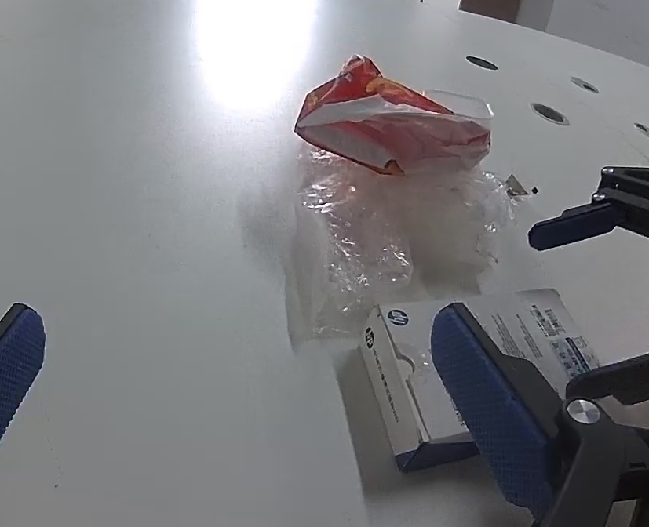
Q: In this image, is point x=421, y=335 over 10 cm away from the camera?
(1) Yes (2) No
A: 1
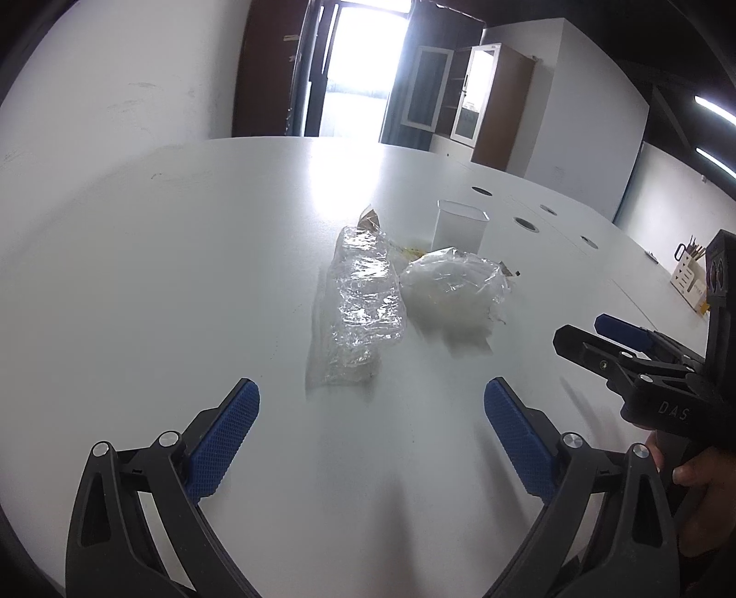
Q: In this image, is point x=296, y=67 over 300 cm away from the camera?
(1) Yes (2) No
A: 2
